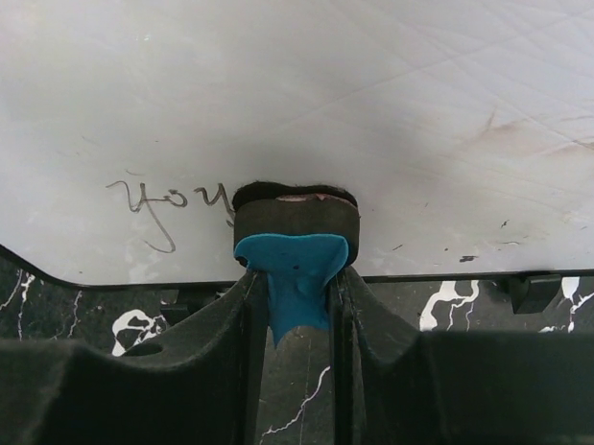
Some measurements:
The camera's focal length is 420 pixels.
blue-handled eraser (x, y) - (297, 273)
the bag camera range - No bag in this image.
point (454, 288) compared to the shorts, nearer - No shorts in this image.
